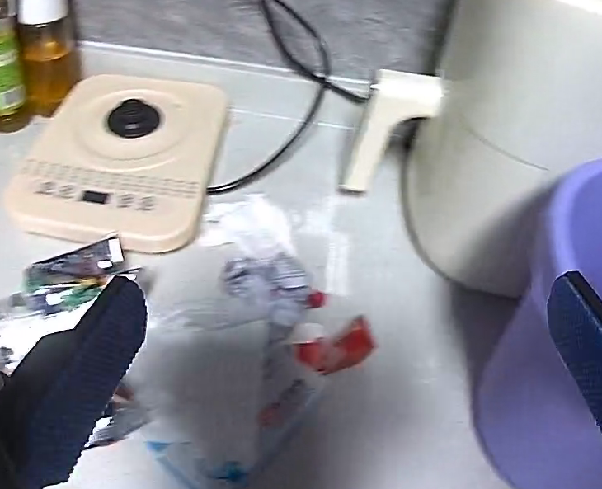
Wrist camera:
The depth of the point at (432, 281) exceeds that of the point at (239, 351) by 103 mm.
The distance from the camera to the point at (439, 251) is 392 mm.
The depth at the point at (447, 270) is 393 mm.
Of the point at (299, 310) and the point at (119, 173), the one nearer the lens is the point at (299, 310).
The image puts the point at (29, 62) at a depth of 444 mm.
A straight line from the point at (432, 281) to the point at (29, 62) would be 441 mm long.
